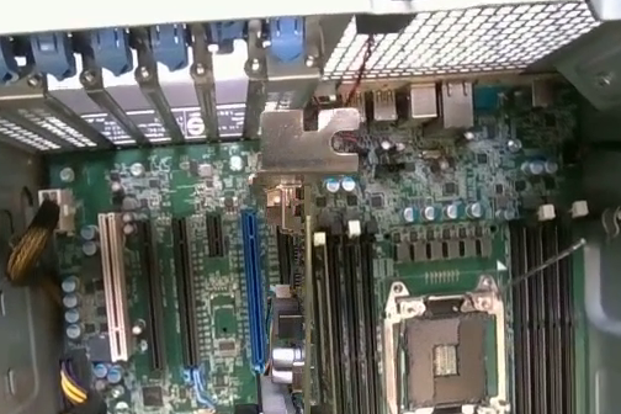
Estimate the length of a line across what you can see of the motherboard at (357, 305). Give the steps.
True span ~ 31.7 cm
Endpoints: (63, 316), (582, 297)
Span in pixels = sqrt((582 - 63)**2 + (316 - 297)**2) = 519 px
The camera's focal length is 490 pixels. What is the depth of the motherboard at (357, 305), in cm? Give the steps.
Distance = focal length * true span / span in pixels = 490 * 31.7 / 519 = 29.9 cm
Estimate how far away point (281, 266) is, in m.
0.285
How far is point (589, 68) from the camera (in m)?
0.226
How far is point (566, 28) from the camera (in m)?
0.200
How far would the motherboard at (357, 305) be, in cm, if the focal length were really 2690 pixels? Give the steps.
Distance = focal length * true span / span in pixels = 2690 * 31.7 / 519 = 164.3 cm
